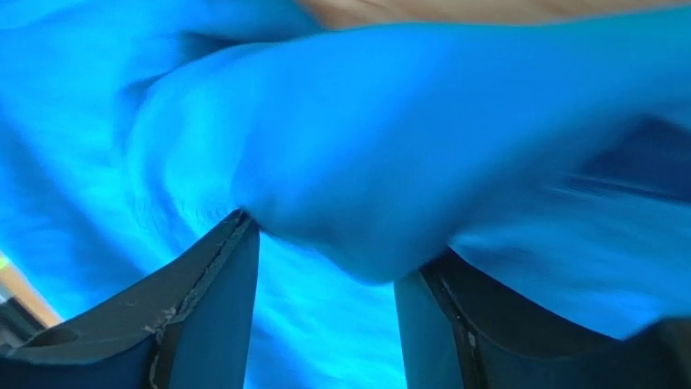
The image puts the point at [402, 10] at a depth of 13 centimetres.
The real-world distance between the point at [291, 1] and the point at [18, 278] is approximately 40 centimetres.
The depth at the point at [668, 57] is 10 centimetres.
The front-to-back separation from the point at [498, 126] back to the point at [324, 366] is 12 centimetres.
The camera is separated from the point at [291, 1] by 15 centimetres.
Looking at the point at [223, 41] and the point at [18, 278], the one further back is the point at [18, 278].
